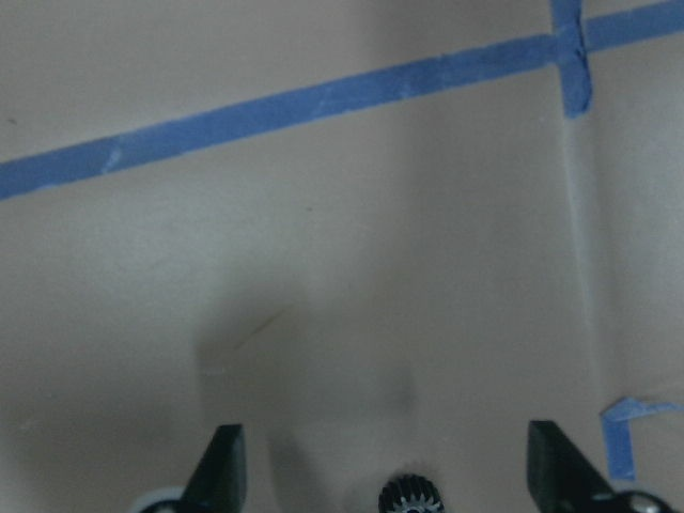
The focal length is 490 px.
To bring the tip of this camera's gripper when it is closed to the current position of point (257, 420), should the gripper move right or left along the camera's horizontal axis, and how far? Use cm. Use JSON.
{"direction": "left", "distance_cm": 4.1}

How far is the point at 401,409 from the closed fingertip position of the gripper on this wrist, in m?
0.011

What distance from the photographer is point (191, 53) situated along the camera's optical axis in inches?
5.46

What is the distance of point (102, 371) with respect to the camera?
155mm

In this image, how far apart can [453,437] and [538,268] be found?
65 millimetres

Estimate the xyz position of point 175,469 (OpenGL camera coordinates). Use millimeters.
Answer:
(-57, -71, -164)

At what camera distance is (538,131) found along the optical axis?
0.500 ft

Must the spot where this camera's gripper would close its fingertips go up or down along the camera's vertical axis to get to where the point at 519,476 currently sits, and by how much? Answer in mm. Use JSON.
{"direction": "down", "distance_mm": 21}

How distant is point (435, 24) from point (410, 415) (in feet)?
0.406

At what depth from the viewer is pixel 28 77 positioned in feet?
0.447

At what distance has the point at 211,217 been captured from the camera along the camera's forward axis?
148 mm

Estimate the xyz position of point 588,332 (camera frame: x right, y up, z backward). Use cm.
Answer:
(8.2, -2.6, -16.8)

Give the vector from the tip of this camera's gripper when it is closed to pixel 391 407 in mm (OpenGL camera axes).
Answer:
(3, 7, -6)

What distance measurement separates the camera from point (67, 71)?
0.448 ft

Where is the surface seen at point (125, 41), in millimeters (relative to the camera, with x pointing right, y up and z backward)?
(-61, 59, -137)

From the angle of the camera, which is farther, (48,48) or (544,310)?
(544,310)

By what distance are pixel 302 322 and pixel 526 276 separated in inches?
2.92

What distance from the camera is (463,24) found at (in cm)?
14.4

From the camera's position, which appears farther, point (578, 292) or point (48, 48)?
point (578, 292)

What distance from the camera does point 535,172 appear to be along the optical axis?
15.5 centimetres

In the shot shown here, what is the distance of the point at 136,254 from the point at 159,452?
0.066m

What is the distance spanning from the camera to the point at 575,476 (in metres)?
0.116

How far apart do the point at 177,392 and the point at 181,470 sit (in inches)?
1.11

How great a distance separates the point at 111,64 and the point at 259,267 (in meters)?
0.070
